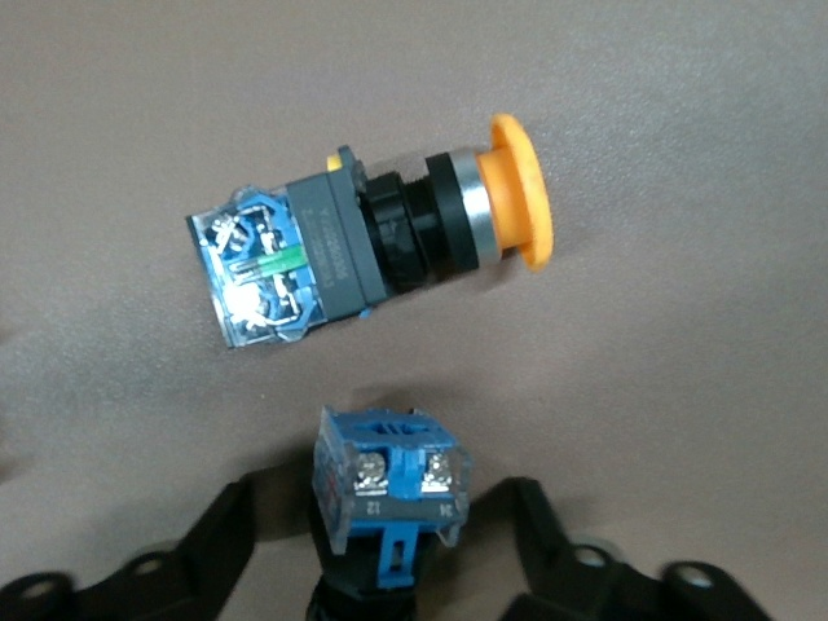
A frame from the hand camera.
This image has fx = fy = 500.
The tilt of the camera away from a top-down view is 5°.
